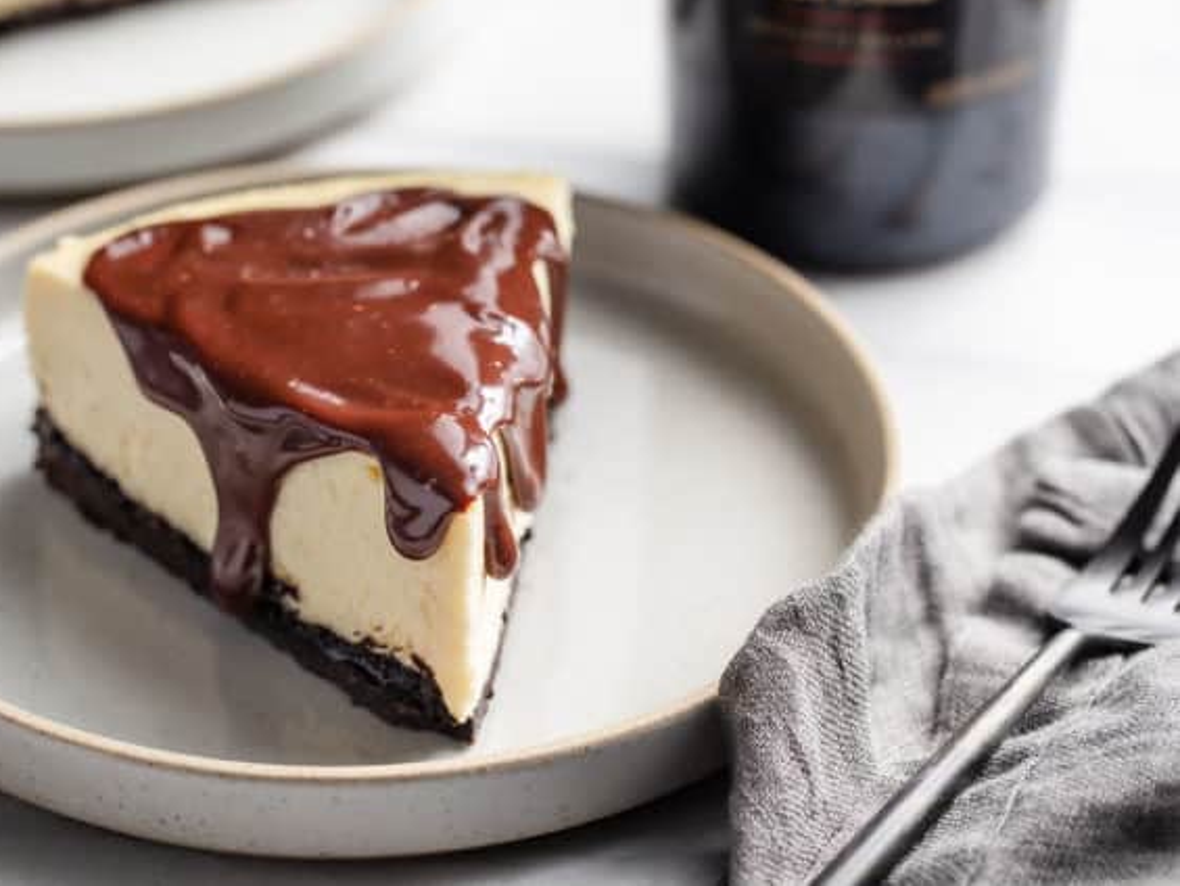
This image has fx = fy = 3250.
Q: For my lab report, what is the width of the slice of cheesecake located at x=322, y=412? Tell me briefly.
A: 8.9 cm, roughly.
